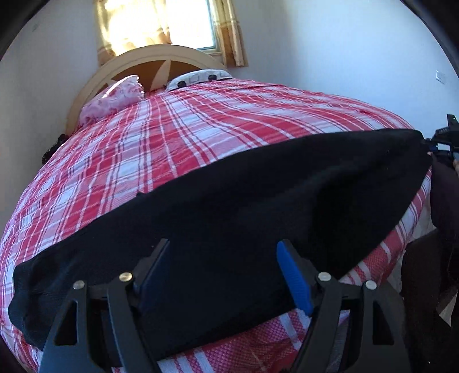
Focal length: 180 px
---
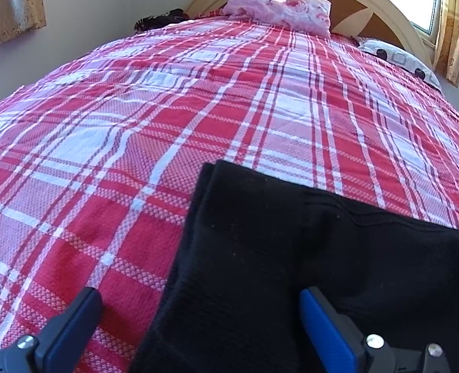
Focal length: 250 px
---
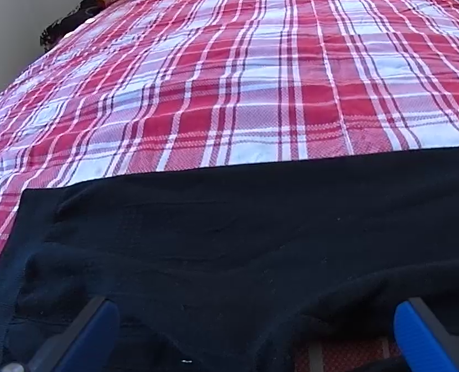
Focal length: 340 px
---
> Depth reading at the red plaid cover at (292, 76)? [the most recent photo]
37.4 cm
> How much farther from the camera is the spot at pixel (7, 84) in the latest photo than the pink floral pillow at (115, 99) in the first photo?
50.0 cm
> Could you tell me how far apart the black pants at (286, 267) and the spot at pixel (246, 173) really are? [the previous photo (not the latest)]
5.3 cm
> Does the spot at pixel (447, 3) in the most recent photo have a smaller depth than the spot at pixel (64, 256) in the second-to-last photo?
no
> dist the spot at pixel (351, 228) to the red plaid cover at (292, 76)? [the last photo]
23.5 cm
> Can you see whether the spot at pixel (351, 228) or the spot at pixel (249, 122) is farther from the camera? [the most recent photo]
the spot at pixel (249, 122)
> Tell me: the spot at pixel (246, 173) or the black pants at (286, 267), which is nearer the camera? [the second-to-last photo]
the black pants at (286, 267)
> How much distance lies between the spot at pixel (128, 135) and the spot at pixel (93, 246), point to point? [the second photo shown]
10.1 cm
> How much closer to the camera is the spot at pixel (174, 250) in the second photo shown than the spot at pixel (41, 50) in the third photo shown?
156.8 cm
